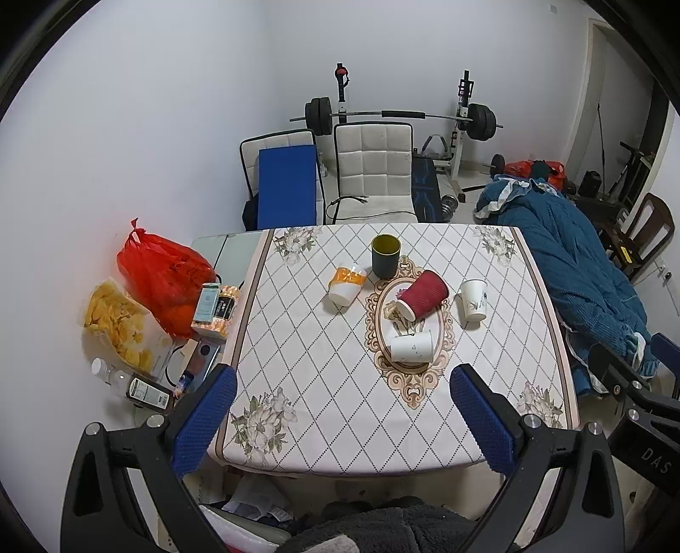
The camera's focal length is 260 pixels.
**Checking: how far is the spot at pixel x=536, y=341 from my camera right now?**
I'd say 21.1 inches.

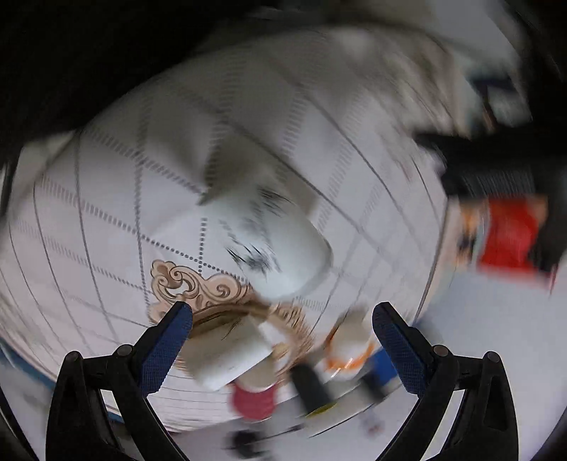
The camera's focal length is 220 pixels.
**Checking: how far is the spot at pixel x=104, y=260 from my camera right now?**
I'd say 6.6 inches.

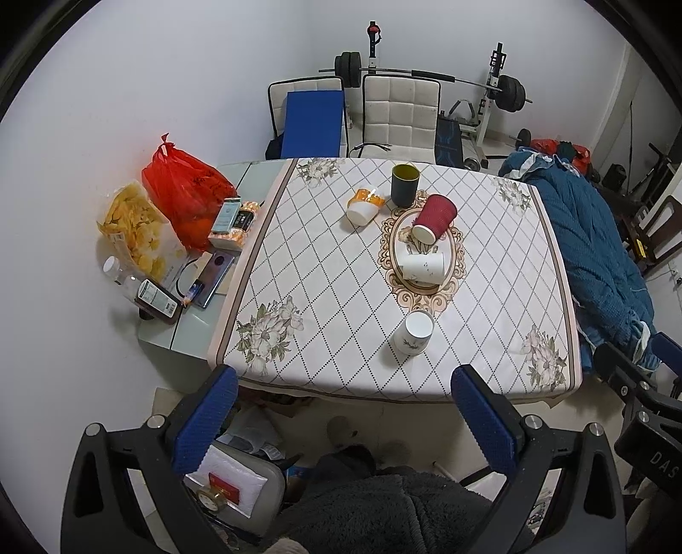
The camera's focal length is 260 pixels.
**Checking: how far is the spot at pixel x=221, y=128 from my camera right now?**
I'd say 32.0 inches.

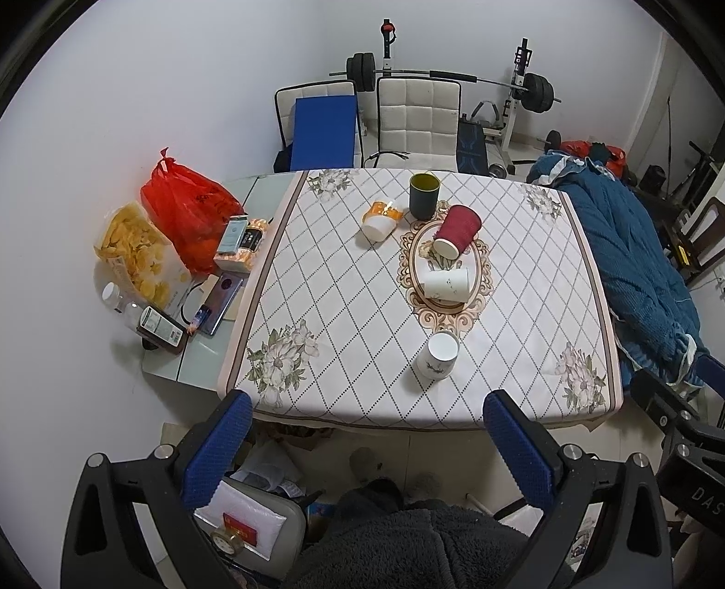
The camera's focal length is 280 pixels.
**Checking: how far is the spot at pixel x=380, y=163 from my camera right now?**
I'd say 51.9 inches.

